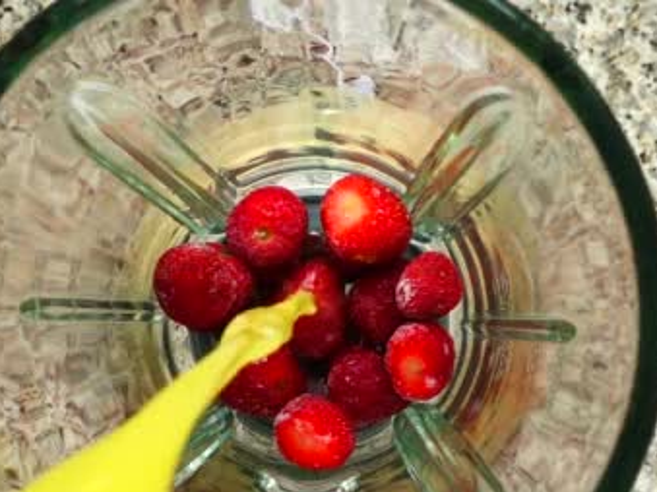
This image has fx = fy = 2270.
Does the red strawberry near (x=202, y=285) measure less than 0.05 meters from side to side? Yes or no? yes
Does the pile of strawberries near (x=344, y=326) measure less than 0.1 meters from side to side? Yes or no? yes
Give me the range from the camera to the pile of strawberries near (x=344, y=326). Its depth is about 71.6 centimeters.
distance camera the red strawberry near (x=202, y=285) Around 69.3 centimeters.
